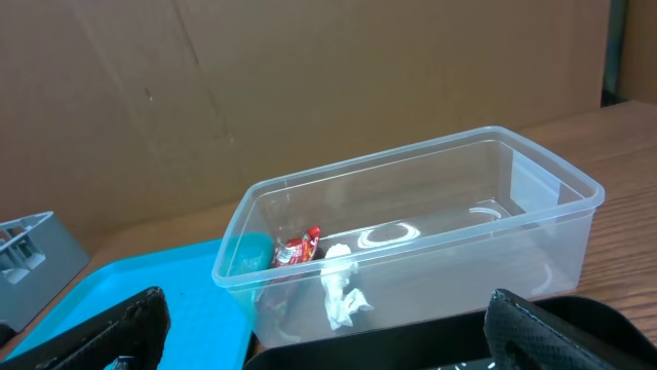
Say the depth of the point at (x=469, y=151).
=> 40.8 cm.
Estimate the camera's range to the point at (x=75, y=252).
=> 55.1 cm.
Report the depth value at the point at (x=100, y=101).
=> 55.8 cm.
